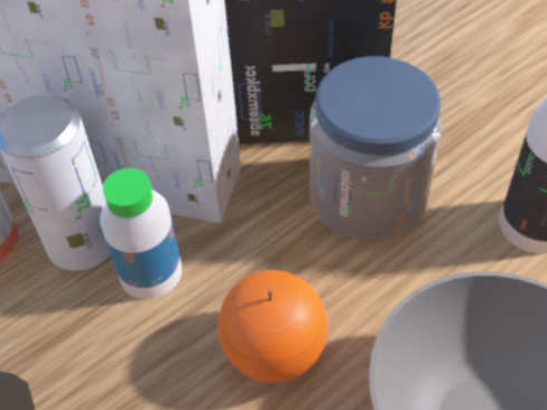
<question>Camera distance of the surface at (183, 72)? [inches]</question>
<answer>17.9 inches.</answer>
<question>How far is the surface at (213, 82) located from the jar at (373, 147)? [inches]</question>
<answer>4.3 inches.</answer>
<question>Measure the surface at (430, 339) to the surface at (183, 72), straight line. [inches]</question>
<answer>8.9 inches.</answer>
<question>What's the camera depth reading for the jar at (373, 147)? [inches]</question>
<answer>18.9 inches.</answer>
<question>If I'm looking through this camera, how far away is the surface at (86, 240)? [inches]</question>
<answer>20.7 inches.</answer>
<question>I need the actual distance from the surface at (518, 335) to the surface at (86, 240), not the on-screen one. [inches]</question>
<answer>11.4 inches.</answer>
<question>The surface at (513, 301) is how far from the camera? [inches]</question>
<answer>19.1 inches.</answer>
